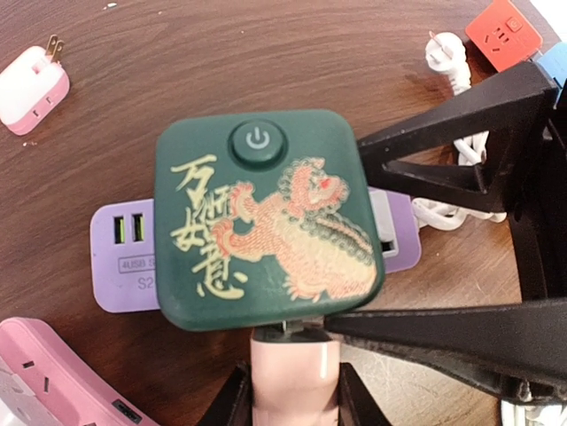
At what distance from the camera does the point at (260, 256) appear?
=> About 6.5 centimeters.
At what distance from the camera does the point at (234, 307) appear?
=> About 6.2 centimeters.
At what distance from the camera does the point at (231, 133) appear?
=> About 7.1 centimeters.
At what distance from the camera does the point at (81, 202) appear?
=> About 14.5 centimeters.
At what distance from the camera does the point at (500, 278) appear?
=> About 18.5 centimeters.
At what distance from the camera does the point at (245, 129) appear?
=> About 7.0 centimeters.
